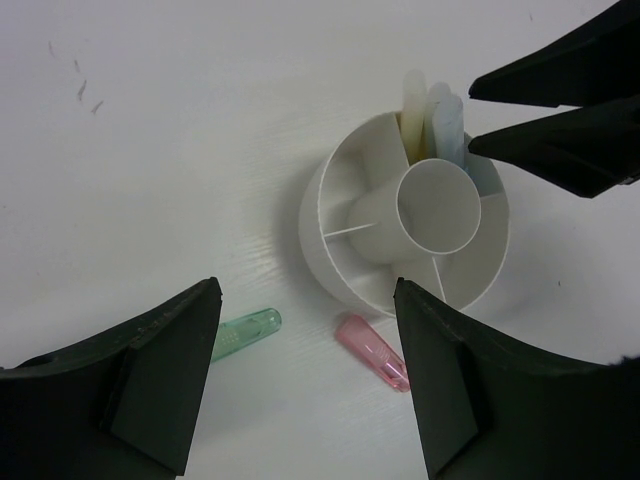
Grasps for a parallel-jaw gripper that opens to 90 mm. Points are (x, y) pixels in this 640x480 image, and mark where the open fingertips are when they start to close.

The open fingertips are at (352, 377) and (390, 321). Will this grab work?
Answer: Yes

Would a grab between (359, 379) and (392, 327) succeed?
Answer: Yes

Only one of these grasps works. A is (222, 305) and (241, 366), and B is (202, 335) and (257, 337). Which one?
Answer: A

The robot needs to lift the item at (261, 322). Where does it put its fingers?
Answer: [[226, 304], [245, 365]]

